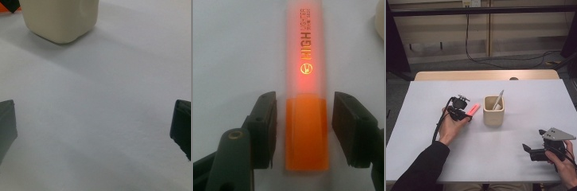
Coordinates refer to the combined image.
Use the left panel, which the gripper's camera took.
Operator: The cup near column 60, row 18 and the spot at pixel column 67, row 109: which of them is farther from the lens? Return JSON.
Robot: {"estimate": "cup near column 60, row 18"}
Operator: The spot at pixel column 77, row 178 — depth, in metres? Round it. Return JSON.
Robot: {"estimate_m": 0.12}
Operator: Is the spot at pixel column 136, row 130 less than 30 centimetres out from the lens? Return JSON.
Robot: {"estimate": true}
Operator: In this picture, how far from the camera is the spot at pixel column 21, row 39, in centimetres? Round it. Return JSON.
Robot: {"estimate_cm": 22}
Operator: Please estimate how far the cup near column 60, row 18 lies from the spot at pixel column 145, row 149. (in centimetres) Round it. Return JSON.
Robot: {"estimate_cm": 16}
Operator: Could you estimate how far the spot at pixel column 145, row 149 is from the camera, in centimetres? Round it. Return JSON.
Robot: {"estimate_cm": 14}
